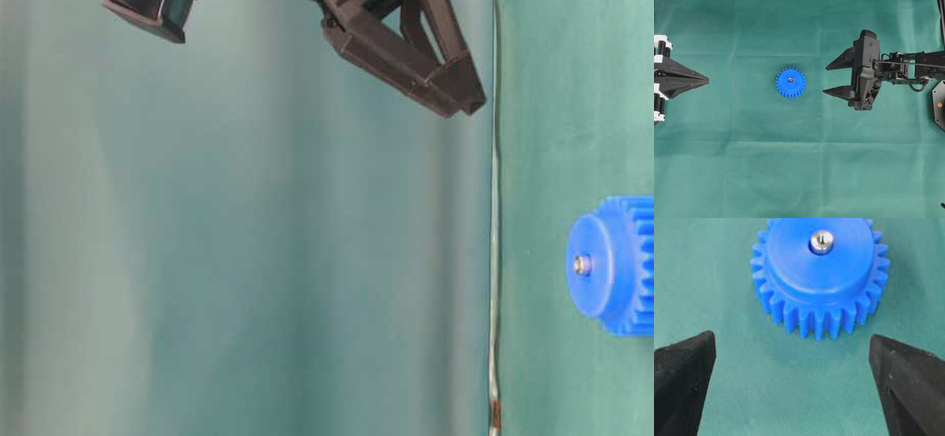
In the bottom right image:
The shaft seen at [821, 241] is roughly 1.2 centimeters across.
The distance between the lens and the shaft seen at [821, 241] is 26.9 centimeters.
